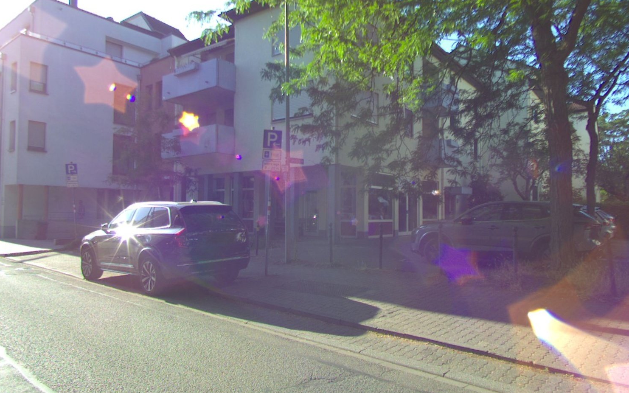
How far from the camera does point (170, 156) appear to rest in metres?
19.9

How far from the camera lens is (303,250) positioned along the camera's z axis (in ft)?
47.7

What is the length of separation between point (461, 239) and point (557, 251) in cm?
208

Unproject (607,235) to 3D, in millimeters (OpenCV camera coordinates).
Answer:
(4657, 602, 6707)

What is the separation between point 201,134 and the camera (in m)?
18.4

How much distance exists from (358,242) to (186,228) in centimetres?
964

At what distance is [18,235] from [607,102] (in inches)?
1004

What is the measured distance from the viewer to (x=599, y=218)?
948 cm

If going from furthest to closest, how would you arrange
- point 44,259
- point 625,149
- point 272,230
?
point 625,149 → point 272,230 → point 44,259

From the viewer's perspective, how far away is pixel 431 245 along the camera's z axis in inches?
423

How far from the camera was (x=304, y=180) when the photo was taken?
18.9 metres

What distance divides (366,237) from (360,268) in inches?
269

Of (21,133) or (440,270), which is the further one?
(21,133)

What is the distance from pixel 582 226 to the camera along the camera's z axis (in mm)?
8768

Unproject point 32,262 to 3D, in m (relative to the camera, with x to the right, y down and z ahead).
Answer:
(-9.02, 2.07, 13.56)

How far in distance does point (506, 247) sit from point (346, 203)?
8794mm

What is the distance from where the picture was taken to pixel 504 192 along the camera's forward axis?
28.4 m

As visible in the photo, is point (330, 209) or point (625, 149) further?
point (625, 149)

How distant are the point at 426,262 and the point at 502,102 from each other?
657 cm

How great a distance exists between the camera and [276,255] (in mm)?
13249

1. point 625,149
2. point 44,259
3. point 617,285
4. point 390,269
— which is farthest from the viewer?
point 625,149

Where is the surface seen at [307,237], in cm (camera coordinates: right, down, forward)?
(-31, 175, 1873)

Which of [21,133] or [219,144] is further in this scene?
[21,133]
